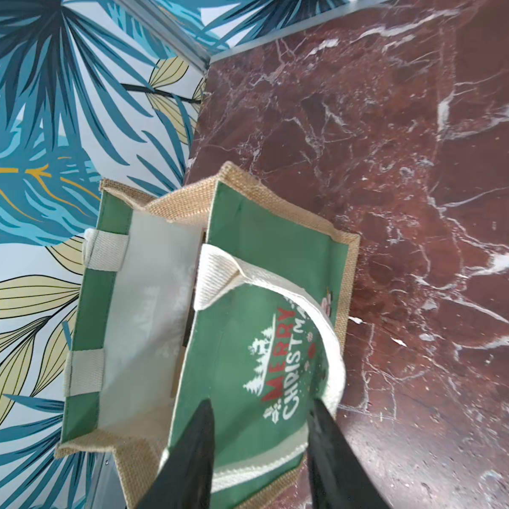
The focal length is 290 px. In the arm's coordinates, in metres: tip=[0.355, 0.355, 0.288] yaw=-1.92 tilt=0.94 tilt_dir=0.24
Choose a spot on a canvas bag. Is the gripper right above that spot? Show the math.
Canvas bag: pixel (264, 281)
Spot straight below the gripper: (413, 361)
Error right in the picture ≈ -0.048 m
Error up in the picture ≈ 0.055 m
Picture right, in the arm's axes = (cos(yaw), sin(yaw)) = (cos(-1.92), sin(-1.92)) = (-0.342, -0.940)
Picture up, in the arm's axes = (-sin(yaw), cos(yaw)) = (0.940, -0.342)
Move = error right × picture right + error up × picture up = -0.048 × (-0.342, -0.940) + 0.055 × (0.940, -0.342) = (0.068, 0.026) m
New position = tip + move = (0.355, 0.355) + (0.068, 0.026) = (0.423, 0.381) m
Length of the move = √(0.068² + 0.026²) = 0.073 m
Lined up (within 0.02 m)? 0.073 ≥ 0.02, so no
